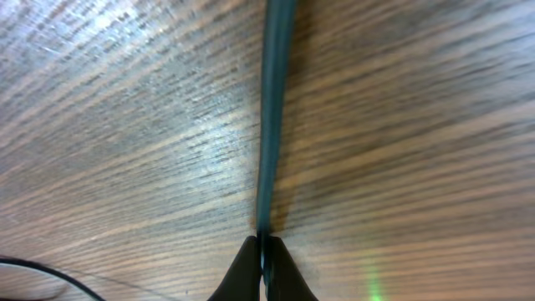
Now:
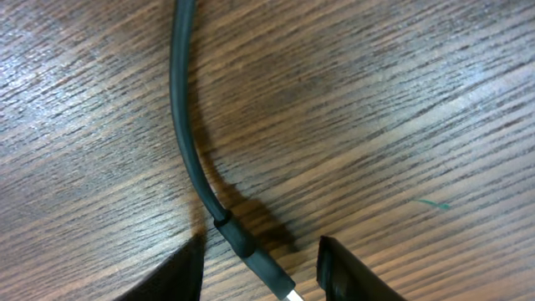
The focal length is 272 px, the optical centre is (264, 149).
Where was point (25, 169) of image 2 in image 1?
[55, 122]
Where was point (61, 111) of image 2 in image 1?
[71, 54]
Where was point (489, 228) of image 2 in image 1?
out of view
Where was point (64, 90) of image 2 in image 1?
[66, 24]
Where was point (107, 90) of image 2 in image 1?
[120, 23]
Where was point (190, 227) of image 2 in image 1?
[242, 189]
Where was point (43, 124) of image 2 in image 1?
[55, 70]
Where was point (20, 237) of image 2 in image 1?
[74, 184]
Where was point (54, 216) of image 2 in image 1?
[99, 169]
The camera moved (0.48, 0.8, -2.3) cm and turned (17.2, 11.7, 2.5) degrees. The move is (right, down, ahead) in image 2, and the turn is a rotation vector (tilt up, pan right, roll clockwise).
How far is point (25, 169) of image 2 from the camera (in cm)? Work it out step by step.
In image 1: (55, 122)
Lens distortion: small
Corrected for the turn = (55, 122) rotated by (-17.2, -11.7, -2.5) degrees = (-58, 221)
Parallax in x = -58 − 25 = -83 px
Pixels from centre = -58 − 264 = -322 px
Depth = (focal length × move right − pixels from centre × move ahead) ÷ parallax = (272 × 0.48 − (-322) × (-2.3)) ÷ (-83) = (130.56 − 740.6) ÷ (-83) = -610.04 ÷ (-83) = 7.3 cm
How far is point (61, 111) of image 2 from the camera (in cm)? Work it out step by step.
In image 1: (71, 54)
Lens distortion: small
Corrected for the turn = (71, 54) rotated by (-17.2, -11.7, -2.5) degrees = (-15, 141)
Parallax in x = -15 − 61 = -76 px
Pixels from centre = -15 − 264 = -279 px
Depth = (focal length × move right − pixels from centre × move ahead) ÷ parallax = (272 × 0.48 − (-279) × (-2.3)) ÷ (-76) = (130.56 − 641.7) ÷ (-76) = -511.14 ÷ (-76) = 6.7 cm
